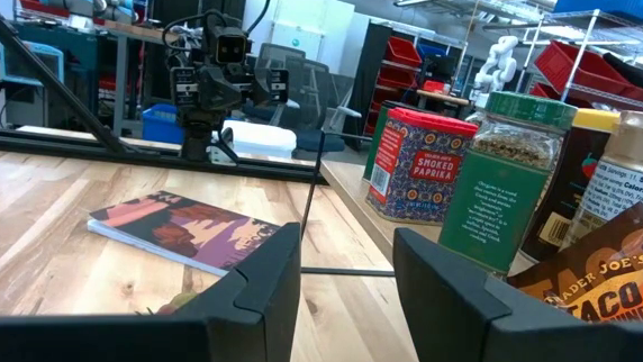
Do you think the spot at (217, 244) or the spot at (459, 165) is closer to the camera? the spot at (459, 165)
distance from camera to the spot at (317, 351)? around 13.3 inches
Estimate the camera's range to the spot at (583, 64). around 104.7 inches
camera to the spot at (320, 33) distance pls around 191.1 inches
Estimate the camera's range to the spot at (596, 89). around 103.4 inches
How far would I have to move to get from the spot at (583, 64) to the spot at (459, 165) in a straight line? around 122.4 inches
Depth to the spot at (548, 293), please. around 8.1 inches
